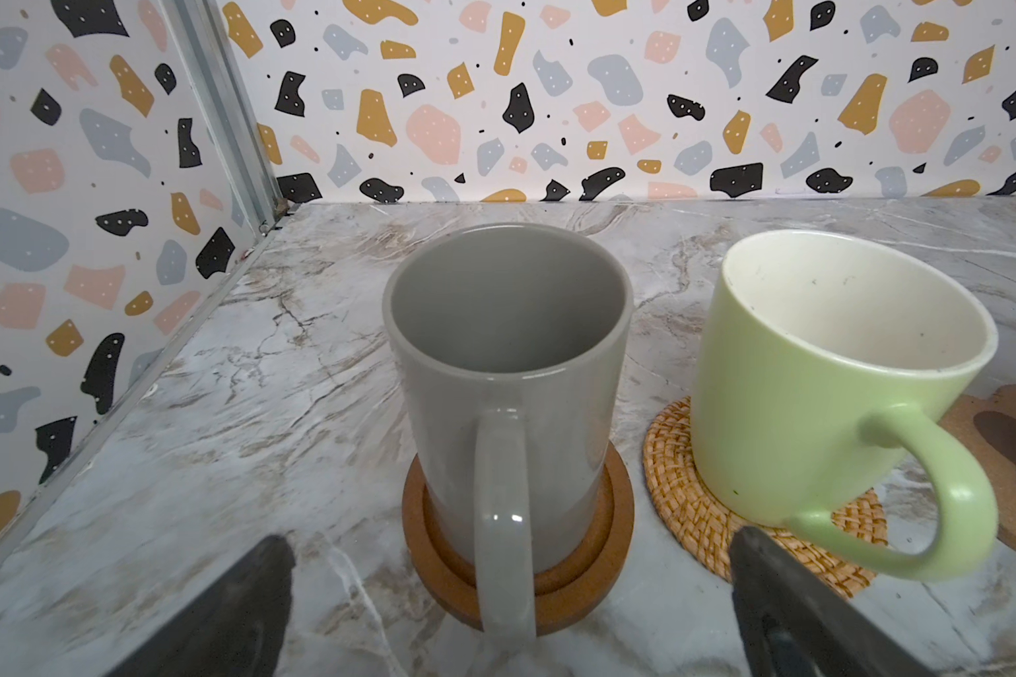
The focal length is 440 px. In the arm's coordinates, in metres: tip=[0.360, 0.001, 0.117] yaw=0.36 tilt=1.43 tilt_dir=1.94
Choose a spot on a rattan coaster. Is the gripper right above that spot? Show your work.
Rattan coaster: at (694, 513)
Spot straight below the gripper: (508, 619)
Error right in the image ≈ 0.085 m
Error up in the image ≈ 0.072 m
Image right, in the arm's axes = (cos(yaw), sin(yaw)) = (cos(0.36), sin(0.36)) = (0.936, 0.352)
Image up, in the arm's axes = (-sin(yaw), cos(yaw)) = (-0.352, 0.936)
Move = error right · image right + error up · image up = 0.085 · (0.936, 0.352) + 0.072 · (-0.352, 0.936) = (0.054, 0.097) m
Target = tip + move = (0.360, 0.001) + (0.054, 0.097) = (0.414, 0.098) m
Distance to move = √(0.054² + 0.097²) = 0.111 m
Lined up (within 0.02 m)? 0.111 ≥ 0.02, so no
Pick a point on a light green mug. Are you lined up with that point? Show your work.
Light green mug: at (848, 340)
Spot straight below the gripper: (508, 619)
Error right in the image ≈ 0.152 m
Error up in the image ≈ 0.105 m
Image right, in the arm's axes = (cos(yaw), sin(yaw)) = (cos(0.36), sin(0.36)) = (0.936, 0.352)
Image up, in the arm's axes = (-sin(yaw), cos(yaw)) = (-0.352, 0.936)
Move = error right · image right + error up · image up = 0.152 · (0.936, 0.352) + 0.105 · (-0.352, 0.936) = (0.105, 0.152) m
Target = tip + move = (0.360, 0.001) + (0.105, 0.152) = (0.465, 0.153) m
Distance to move = √(0.105² + 0.152²) = 0.185 m
Lined up (within 0.02 m)? 0.185 ≥ 0.02, so no
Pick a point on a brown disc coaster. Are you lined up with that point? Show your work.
Brown disc coaster: at (571, 588)
Spot straight below the gripper: (508, 619)
Error right in the image ≈ 0.023 m
Error up in the image ≈ 0.041 m
Image right, in the arm's axes = (cos(yaw), sin(yaw)) = (cos(0.36), sin(0.36)) = (0.936, 0.352)
Image up, in the arm's axes = (-sin(yaw), cos(yaw)) = (-0.352, 0.936)
Move = error right · image right + error up · image up = 0.023 · (0.936, 0.352) + 0.041 · (-0.352, 0.936) = (0.007, 0.046) m
Target = tip + move = (0.360, 0.001) + (0.007, 0.046) = (0.367, 0.047) m
Distance to move = √(0.007² + 0.046²) = 0.047 m
Lined up (within 0.02 m)? 0.047 ≥ 0.02, so no
